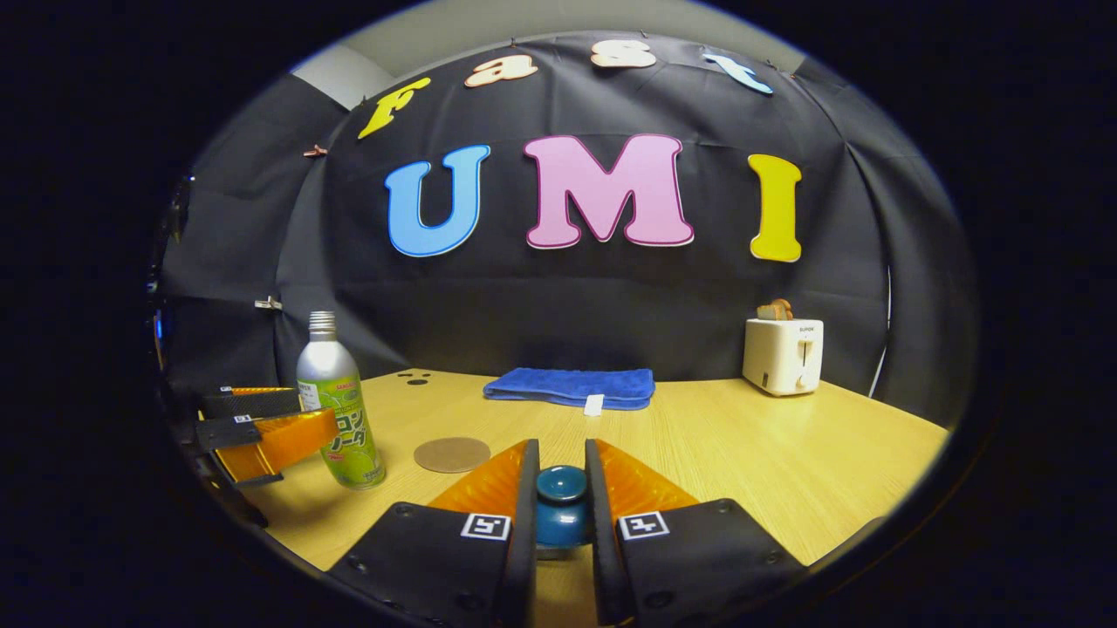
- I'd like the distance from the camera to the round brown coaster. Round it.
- 30 cm
